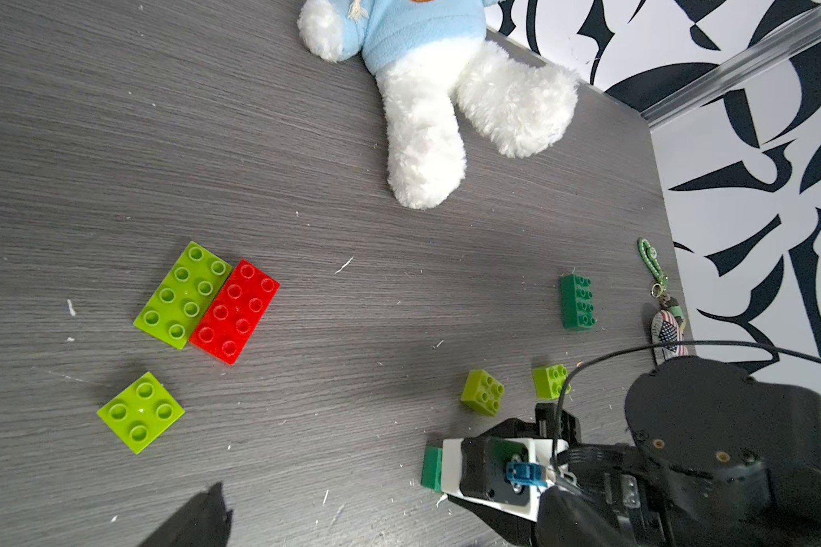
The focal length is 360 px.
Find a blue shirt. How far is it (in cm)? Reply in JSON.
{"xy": [407, 22], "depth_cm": 31.1}
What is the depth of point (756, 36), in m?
0.601
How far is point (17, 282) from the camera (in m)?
0.208
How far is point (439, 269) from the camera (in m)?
0.371
